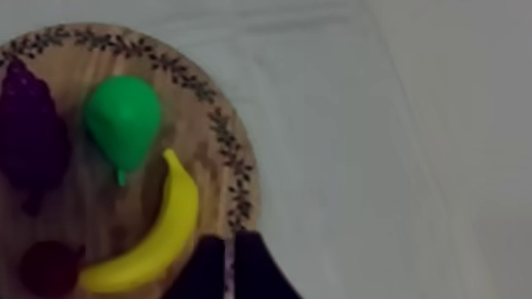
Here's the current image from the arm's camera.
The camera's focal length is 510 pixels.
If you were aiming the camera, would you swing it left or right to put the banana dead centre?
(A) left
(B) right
(A) left
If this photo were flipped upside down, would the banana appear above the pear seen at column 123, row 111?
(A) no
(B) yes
(B) yes
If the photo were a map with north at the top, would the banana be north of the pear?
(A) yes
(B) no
(B) no
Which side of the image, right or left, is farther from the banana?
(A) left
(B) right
(B) right
